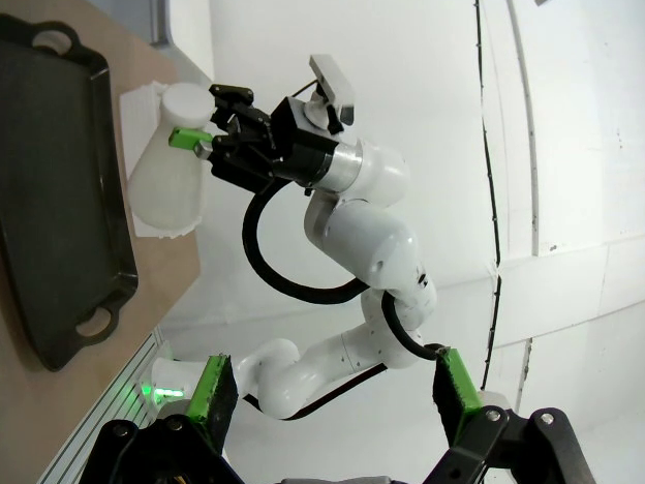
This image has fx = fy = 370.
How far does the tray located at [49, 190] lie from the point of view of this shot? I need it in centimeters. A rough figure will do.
Roughly 37cm from the viewpoint.
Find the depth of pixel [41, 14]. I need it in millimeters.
Somewhere near 320mm.
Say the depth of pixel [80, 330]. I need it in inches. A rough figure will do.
It's about 16in away.
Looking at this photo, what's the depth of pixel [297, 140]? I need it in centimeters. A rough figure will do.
Estimated at 38cm.
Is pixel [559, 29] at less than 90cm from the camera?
no
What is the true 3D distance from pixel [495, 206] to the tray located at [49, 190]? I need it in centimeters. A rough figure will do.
Roughly 152cm.
